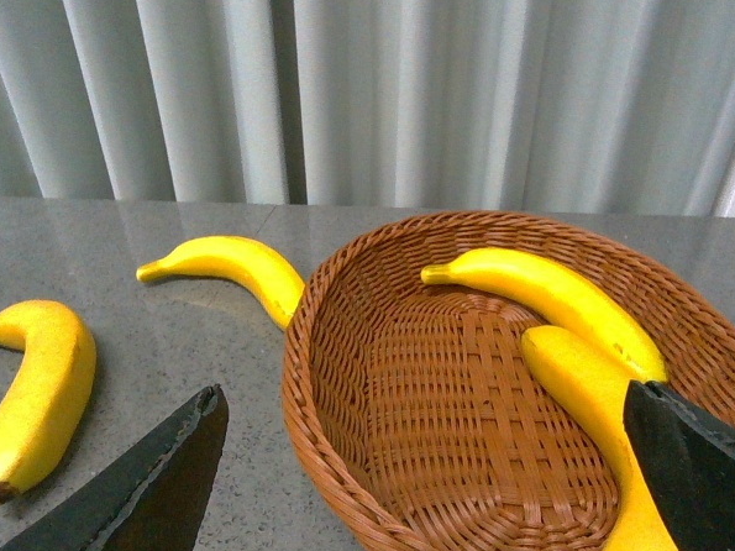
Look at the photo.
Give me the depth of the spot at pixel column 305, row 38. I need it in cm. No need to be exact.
55 centimetres, roughly.
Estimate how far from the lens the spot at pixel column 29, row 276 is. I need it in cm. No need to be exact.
Depth: 47 centimetres.
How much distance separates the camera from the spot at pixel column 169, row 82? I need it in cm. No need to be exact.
58 centimetres or so.
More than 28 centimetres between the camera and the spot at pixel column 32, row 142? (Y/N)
Y.
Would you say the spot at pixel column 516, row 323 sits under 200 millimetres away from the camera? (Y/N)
N.
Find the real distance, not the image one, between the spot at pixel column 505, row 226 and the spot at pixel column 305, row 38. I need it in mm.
About 320 millimetres.
